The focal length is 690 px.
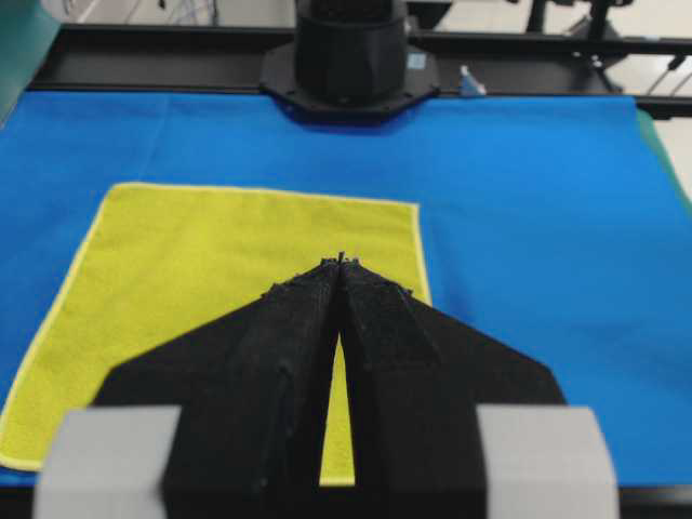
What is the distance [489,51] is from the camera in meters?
0.719

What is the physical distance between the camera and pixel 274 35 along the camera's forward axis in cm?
71.7

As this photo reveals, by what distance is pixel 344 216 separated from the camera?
513 mm

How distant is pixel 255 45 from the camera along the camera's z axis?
71.8 cm

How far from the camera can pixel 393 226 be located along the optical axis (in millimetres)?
507
